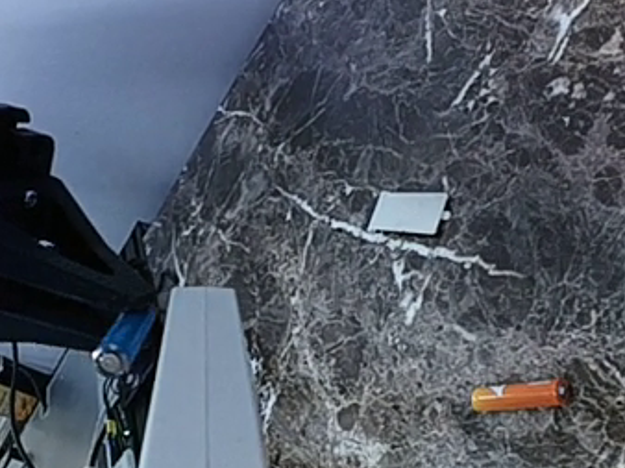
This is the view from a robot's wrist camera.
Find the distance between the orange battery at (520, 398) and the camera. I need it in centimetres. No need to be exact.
24 cm
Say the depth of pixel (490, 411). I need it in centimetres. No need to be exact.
25 cm
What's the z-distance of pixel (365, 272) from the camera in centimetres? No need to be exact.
37 cm
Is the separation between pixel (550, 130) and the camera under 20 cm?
Nope
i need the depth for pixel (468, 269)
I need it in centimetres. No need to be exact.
31 cm
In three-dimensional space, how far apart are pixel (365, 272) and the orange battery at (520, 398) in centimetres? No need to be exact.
15 cm
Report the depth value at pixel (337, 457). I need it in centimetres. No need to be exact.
32 cm
